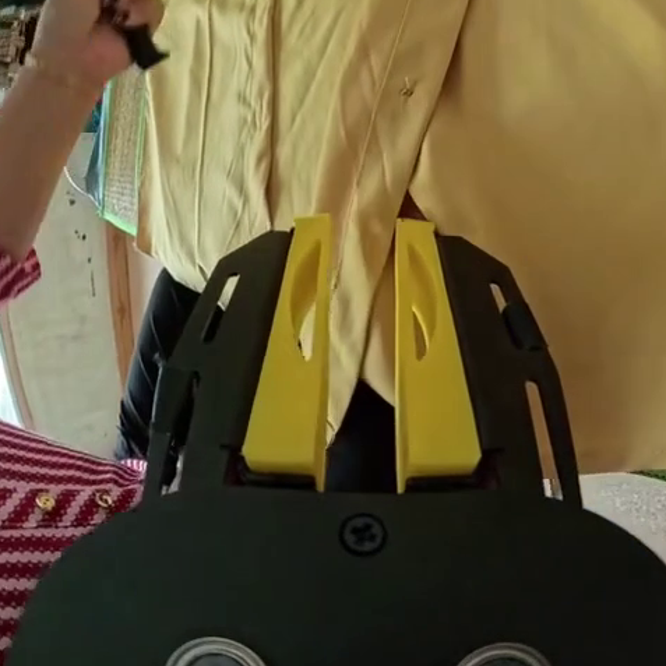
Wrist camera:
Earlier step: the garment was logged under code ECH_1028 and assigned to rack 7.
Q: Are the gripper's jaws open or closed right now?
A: The gripper is open, with a gap between its jaws.
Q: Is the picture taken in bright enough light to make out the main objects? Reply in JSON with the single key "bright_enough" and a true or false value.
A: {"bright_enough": true}
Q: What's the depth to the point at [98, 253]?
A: Relative to the camera, the point at [98, 253] sits at a depth of 253 cm.
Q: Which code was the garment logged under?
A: ECH_1028
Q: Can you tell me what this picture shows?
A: A dark gripper is in front of a hanging piece of yellow clothing, with a person's arm at the upper left and red and white patterned fabric at the lower left.
